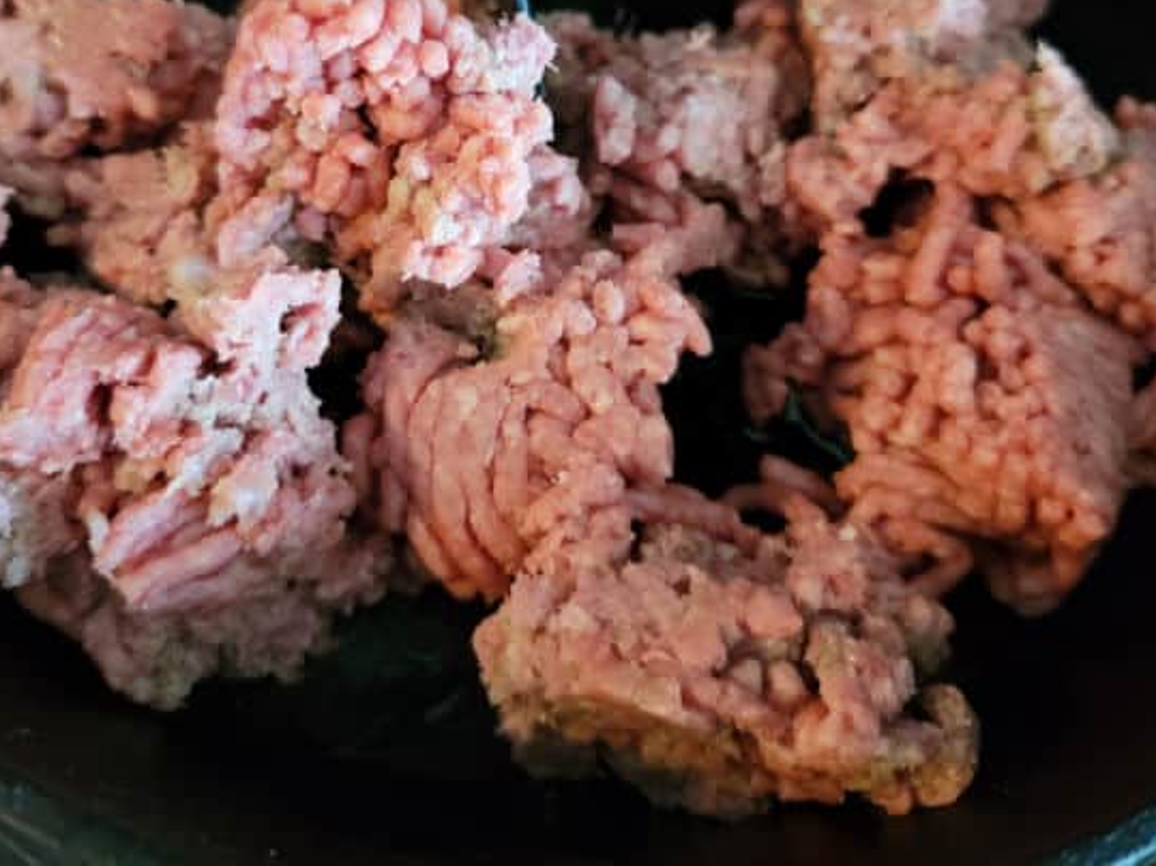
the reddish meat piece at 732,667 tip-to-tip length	6.3cm
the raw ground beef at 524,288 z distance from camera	29.7cm
